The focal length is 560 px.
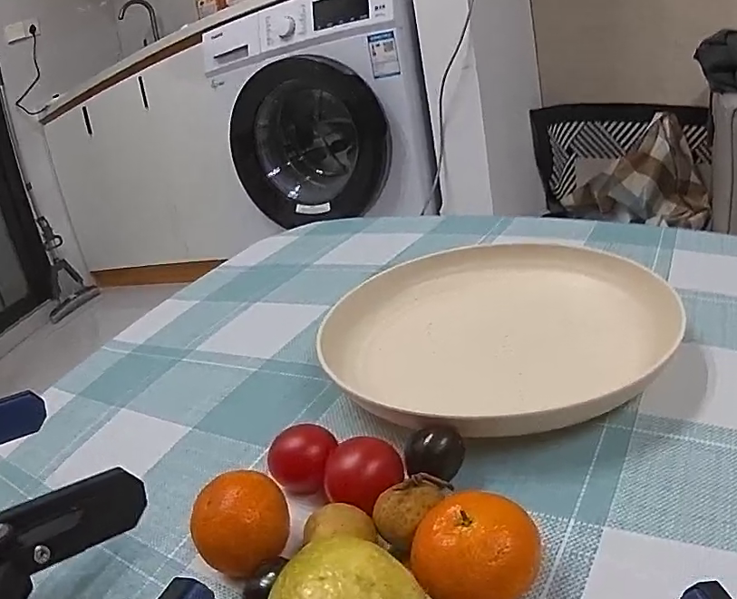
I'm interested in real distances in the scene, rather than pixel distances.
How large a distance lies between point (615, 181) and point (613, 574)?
4.713ft

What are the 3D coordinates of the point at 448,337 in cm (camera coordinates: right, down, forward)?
(4.6, 2.1, 31.8)

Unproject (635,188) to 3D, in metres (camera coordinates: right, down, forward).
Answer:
(0.696, -0.331, 1.367)

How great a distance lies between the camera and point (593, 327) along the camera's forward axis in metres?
0.295

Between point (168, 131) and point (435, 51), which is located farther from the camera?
point (168, 131)

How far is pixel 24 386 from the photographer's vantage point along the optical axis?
1.631 m

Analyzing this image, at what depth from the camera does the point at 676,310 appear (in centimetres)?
25.5

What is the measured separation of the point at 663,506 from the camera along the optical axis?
17.6cm

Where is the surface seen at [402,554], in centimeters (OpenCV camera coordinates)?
(1.1, 8.8, 17.8)

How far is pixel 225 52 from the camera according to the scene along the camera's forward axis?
1369 mm

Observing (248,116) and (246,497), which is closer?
(246,497)

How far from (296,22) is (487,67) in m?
0.465

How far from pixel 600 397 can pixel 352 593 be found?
0.417 feet

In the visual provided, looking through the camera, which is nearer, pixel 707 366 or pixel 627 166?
pixel 707 366

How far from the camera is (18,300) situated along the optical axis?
2.103m

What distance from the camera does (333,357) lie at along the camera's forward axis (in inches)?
11.59

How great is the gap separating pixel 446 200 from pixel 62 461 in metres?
1.138

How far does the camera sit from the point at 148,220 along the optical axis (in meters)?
1.969

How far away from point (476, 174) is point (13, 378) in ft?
5.587

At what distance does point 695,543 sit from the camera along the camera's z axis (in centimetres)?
15.6

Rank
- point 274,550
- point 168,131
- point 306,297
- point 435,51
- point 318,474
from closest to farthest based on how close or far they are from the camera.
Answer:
point 274,550
point 318,474
point 306,297
point 435,51
point 168,131

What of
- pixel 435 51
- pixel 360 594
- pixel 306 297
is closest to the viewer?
pixel 360 594

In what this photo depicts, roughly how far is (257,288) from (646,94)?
4.640 ft
